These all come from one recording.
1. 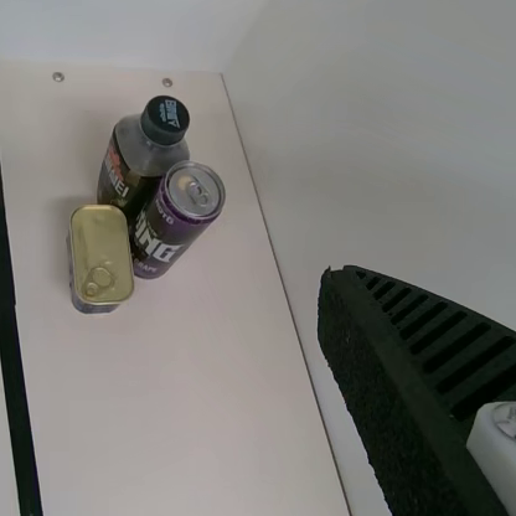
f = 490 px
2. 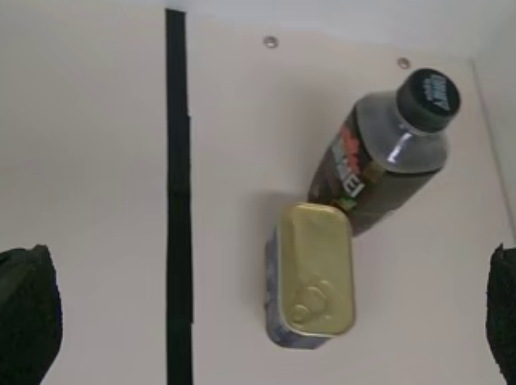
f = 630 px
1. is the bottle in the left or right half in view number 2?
Right.
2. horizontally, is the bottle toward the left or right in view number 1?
Left.
